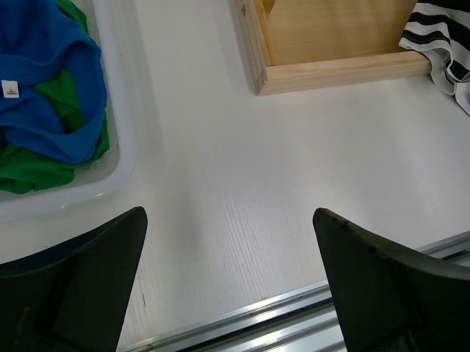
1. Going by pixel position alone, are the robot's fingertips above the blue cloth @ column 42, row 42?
No.
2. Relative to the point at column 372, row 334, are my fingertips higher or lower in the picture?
The fingertips are higher in the picture.
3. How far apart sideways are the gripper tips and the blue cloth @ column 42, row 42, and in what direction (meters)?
0.192m left.
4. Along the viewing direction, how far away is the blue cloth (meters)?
Estimated at 0.282m.
